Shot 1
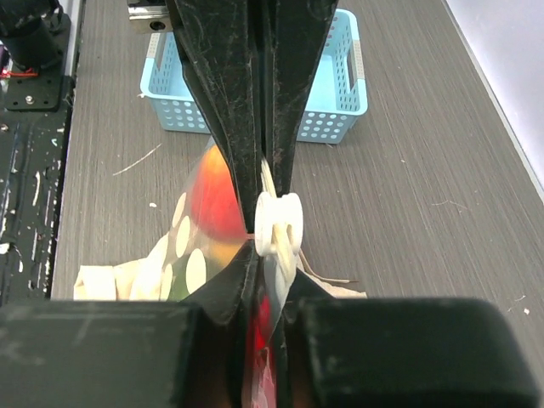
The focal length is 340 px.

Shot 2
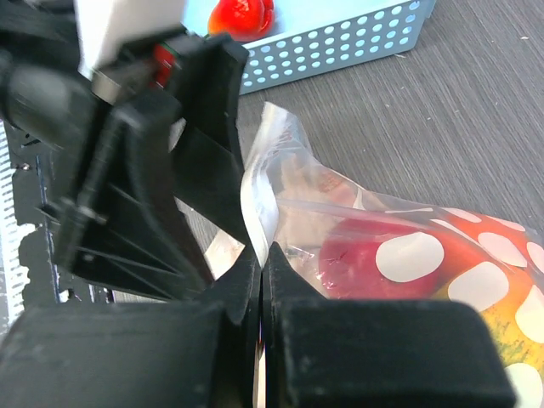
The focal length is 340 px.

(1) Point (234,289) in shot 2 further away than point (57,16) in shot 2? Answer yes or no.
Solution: no
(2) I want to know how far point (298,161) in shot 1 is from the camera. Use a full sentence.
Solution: The camera sees point (298,161) in shot 1 at a depth of 49.6 centimetres.
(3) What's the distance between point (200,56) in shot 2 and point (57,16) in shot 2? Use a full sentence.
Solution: The distance from point (200,56) in shot 2 to point (57,16) in shot 2 is 6.2 centimetres.
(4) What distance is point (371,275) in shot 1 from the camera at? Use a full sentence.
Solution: Along the camera's viewing axis, point (371,275) in shot 1 is 43.7 centimetres out.
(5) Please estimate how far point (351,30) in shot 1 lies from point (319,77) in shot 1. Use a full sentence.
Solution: The distance separating point (351,30) in shot 1 and point (319,77) in shot 1 is roughly 8.7 centimetres.
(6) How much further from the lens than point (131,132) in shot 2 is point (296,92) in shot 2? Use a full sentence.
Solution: The depth gap between point (131,132) in shot 2 and the farther point (296,92) in shot 2 is 26.5 centimetres.
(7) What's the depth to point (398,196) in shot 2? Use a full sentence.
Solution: Along the camera's viewing axis, point (398,196) in shot 2 is 32.0 centimetres out.
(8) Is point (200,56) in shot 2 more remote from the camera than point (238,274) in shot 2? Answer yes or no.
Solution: yes
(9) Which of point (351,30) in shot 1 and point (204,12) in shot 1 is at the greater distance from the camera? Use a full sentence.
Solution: Seen from the camera, of point (351,30) in shot 1 and point (204,12) in shot 1 the further one is point (351,30) in shot 1.
